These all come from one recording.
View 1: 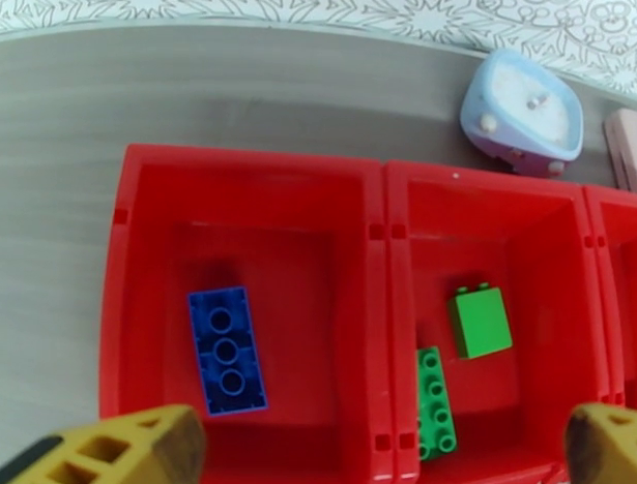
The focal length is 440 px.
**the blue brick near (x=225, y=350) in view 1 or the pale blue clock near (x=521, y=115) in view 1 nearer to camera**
The blue brick.

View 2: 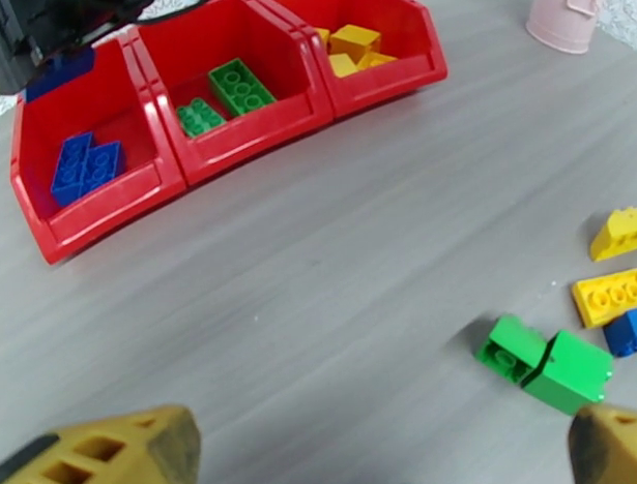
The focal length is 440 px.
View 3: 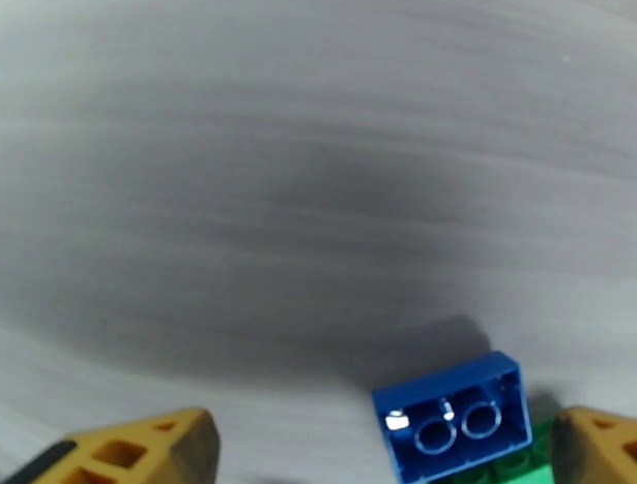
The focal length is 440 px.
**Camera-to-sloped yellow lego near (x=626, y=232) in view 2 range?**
I'd say 9.7 inches.

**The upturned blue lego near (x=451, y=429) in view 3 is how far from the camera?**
Approximately 4.9 inches.

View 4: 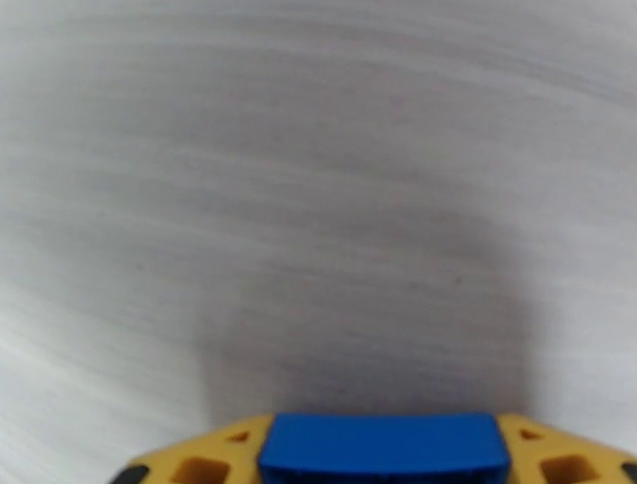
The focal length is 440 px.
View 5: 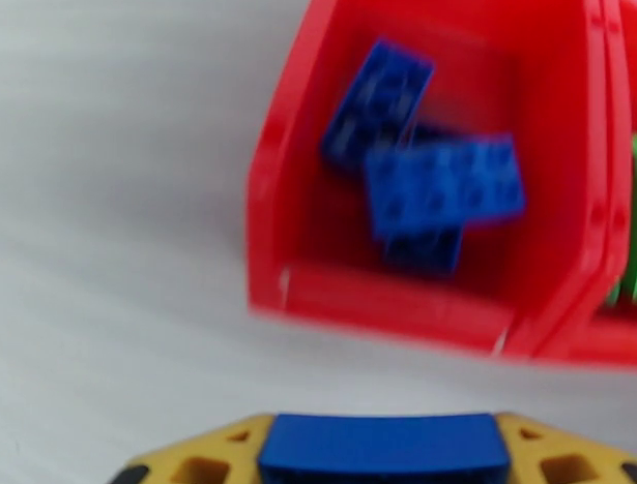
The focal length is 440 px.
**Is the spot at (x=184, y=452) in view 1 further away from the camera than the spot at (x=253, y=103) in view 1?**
no

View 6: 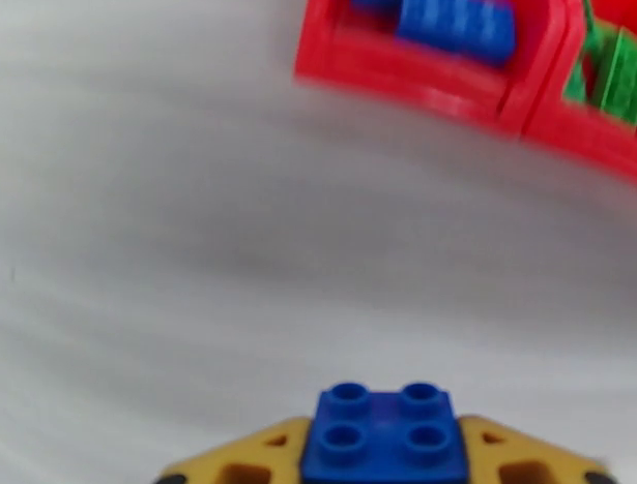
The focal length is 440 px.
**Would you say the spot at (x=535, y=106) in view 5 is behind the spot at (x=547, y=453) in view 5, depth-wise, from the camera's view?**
yes

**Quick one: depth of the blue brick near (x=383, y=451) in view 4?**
Looks like 2.9 inches.

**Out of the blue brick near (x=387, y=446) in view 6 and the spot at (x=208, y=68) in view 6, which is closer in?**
It's the blue brick near (x=387, y=446) in view 6.

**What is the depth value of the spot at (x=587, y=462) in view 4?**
About 2.4 inches.

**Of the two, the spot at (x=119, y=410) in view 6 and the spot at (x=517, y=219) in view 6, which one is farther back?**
The spot at (x=517, y=219) in view 6, it's more distant.

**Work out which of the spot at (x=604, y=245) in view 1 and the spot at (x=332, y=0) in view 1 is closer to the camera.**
The spot at (x=604, y=245) in view 1 is closer.

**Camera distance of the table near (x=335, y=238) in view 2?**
It's roughly 11.4 inches from the lens.

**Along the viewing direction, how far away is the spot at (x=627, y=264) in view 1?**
The camera is 11.1 inches from the spot at (x=627, y=264) in view 1.

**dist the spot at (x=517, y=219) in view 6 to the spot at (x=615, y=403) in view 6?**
Somewhere around 5.5 inches.

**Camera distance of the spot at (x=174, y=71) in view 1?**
11.0 inches from the camera.

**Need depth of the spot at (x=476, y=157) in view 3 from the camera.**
Depth: 5.6 inches.

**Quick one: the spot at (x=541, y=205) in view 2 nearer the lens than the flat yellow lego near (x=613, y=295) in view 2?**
no

